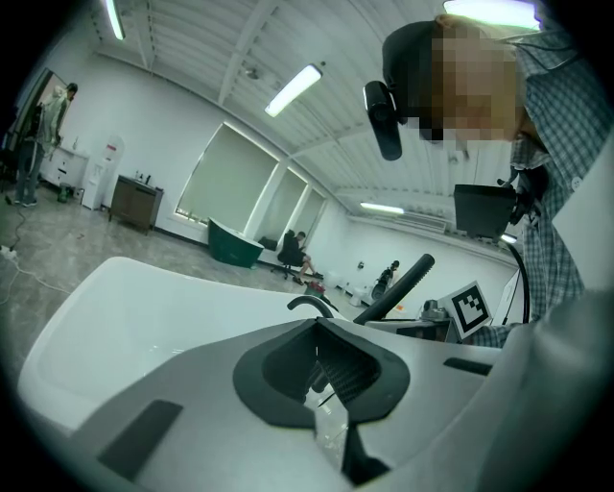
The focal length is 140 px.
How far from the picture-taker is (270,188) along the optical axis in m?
3.451

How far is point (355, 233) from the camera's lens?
16.662ft

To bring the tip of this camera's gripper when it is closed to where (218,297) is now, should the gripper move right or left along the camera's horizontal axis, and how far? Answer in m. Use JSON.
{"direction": "left", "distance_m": 0.561}

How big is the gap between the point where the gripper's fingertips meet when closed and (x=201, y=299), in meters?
0.883

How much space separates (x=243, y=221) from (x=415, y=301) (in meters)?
4.979

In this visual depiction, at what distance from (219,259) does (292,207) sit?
2340 mm

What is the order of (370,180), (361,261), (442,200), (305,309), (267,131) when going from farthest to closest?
(361,261)
(370,180)
(267,131)
(442,200)
(305,309)

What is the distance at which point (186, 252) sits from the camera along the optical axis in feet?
6.930

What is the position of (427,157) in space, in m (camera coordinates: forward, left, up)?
(1.756, -1.882, 1.441)

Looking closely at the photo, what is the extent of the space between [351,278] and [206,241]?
14.240 ft

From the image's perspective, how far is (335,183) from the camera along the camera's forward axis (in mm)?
4092

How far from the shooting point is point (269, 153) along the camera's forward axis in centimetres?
317.7

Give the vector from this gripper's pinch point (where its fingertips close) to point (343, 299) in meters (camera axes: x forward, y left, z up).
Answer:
(3.931, -0.939, -1.529)

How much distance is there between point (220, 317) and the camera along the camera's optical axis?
29.29 inches

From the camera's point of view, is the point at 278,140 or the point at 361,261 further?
the point at 361,261

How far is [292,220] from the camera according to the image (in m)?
4.041

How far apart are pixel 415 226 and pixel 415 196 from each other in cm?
110.2

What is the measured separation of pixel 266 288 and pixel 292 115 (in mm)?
3221

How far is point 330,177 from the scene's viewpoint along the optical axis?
152.22 inches

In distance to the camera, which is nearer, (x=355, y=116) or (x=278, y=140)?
(x=355, y=116)

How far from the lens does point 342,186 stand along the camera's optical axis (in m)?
4.137

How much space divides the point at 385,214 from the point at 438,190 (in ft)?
6.660

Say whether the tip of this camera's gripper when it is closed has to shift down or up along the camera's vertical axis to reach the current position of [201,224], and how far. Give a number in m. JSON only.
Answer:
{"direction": "up", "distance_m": 0.516}

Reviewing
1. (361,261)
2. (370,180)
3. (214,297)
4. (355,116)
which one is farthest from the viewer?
(361,261)

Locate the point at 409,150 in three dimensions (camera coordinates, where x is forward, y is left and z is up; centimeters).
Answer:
(184.5, -159.4, 155.8)

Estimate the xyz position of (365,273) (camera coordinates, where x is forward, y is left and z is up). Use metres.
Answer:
(4.498, -1.737, -0.908)

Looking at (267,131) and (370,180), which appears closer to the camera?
(267,131)
